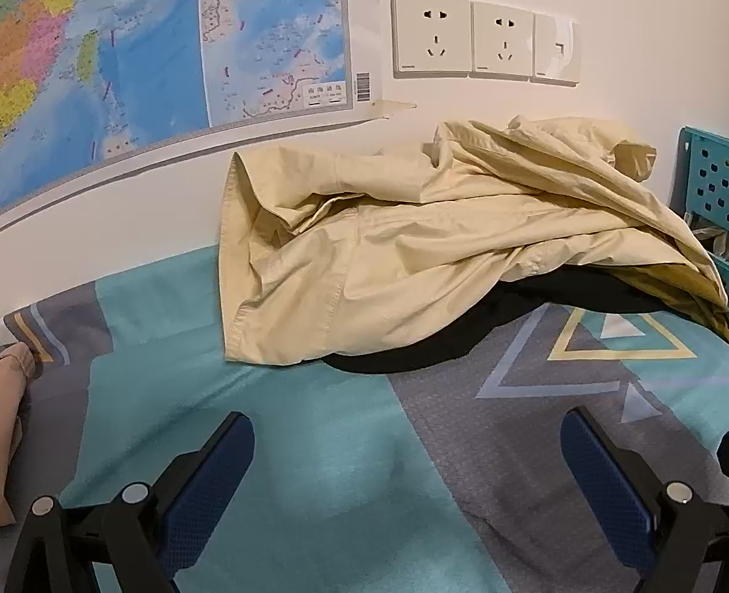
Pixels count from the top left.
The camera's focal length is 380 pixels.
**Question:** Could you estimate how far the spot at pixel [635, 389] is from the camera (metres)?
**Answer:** 0.216 m.

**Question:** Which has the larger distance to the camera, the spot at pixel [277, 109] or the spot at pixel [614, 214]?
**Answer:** The spot at pixel [277, 109].

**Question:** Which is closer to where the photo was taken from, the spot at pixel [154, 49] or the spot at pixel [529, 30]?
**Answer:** The spot at pixel [154, 49].

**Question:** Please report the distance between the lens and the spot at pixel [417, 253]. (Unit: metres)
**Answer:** 0.259 m.

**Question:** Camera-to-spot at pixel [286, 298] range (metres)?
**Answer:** 0.257 m.

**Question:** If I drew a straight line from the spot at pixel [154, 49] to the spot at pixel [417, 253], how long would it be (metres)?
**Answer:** 0.293 m.

